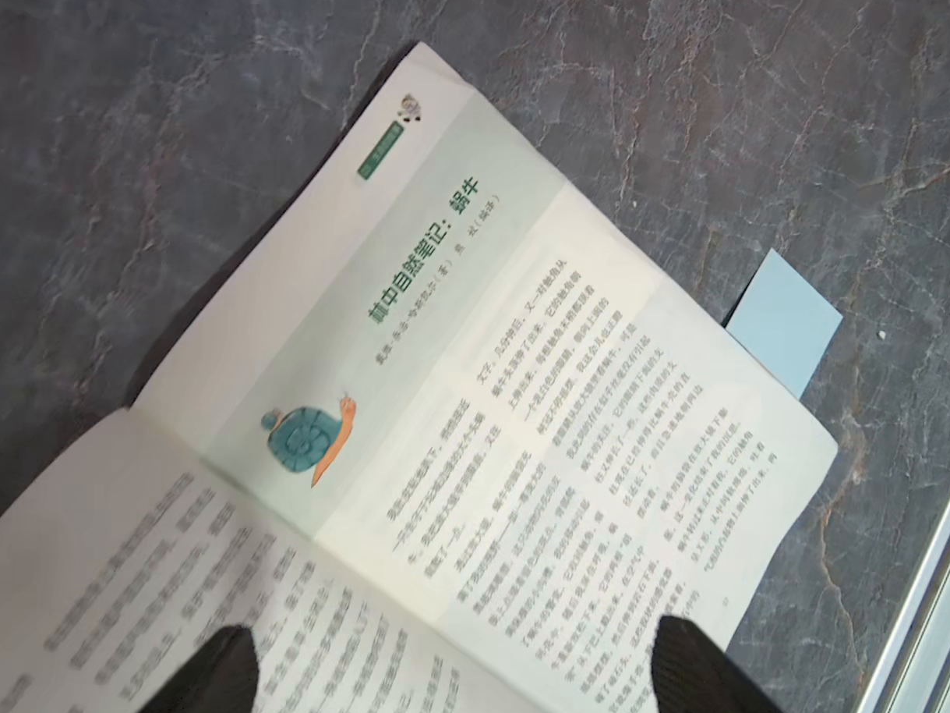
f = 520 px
How far in front of the end effector tip, along its axis, is the light blue note at (x=782, y=324)? Answer: 6.5 inches
With respect to the gripper, is the light blue note at (x=782, y=324) located on the left or on the right? Answer: right
